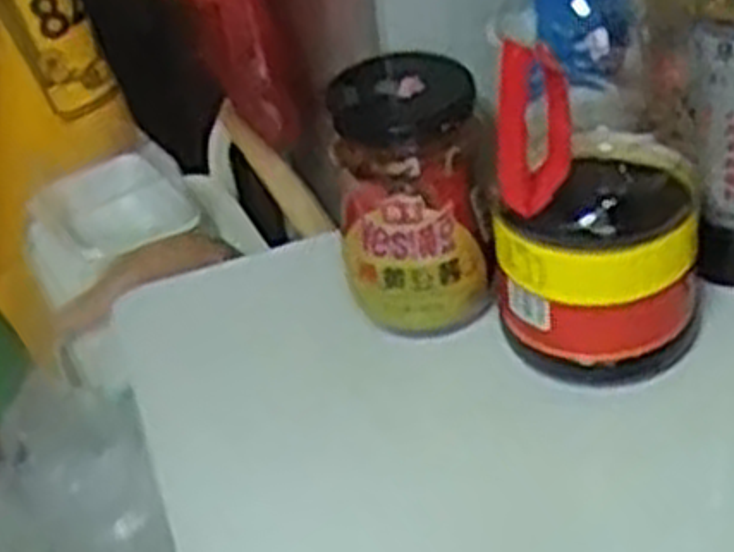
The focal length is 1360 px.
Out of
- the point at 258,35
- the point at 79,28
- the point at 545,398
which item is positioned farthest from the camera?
the point at 79,28

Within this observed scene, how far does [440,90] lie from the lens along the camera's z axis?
75.0 centimetres

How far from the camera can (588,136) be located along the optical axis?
76.1 centimetres

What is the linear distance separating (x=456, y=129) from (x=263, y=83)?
371mm

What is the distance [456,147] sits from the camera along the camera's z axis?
2.433 feet

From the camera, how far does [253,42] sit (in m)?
1.04

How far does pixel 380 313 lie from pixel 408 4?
20.7cm

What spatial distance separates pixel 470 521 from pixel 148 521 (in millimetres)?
236

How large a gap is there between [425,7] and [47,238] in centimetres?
40.8

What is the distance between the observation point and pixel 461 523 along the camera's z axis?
0.94 meters

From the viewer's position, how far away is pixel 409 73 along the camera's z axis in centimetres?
77.8

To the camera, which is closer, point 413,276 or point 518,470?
point 413,276

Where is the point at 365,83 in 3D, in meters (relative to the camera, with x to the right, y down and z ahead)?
(-0.001, -0.106, 0.758)

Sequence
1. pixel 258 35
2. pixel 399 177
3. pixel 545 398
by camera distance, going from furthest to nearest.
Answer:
pixel 258 35 → pixel 545 398 → pixel 399 177

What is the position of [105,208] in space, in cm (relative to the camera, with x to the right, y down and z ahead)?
(-20.5, -5.2, 108.9)

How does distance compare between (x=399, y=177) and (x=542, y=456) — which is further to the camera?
(x=542, y=456)

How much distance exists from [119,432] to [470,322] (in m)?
0.23

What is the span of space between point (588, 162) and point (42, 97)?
574mm

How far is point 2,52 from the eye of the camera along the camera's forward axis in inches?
43.69

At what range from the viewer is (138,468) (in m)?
0.84

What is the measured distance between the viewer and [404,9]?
875 millimetres

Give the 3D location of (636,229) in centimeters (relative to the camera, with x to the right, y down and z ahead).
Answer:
(14.2, -2.4, 71.3)

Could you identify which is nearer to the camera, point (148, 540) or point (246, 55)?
point (148, 540)
